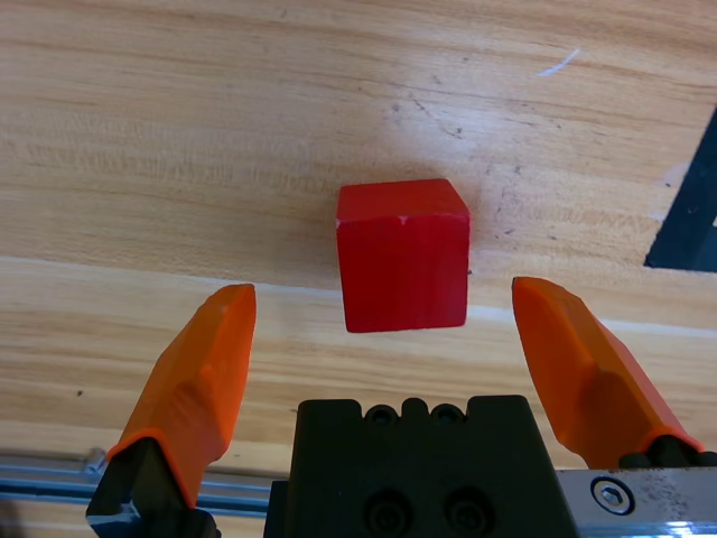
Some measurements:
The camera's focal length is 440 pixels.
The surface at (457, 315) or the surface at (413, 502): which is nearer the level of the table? The surface at (457, 315).
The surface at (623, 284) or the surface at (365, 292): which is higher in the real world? The surface at (365, 292).
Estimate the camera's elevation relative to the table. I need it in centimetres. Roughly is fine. Approximately 16 centimeters.
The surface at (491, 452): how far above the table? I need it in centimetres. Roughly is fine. Approximately 11 centimeters.
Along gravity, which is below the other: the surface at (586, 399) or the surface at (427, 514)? The surface at (586, 399).
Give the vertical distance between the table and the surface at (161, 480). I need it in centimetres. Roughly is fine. Approximately 11 centimeters.
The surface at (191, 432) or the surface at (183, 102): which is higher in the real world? The surface at (191, 432).
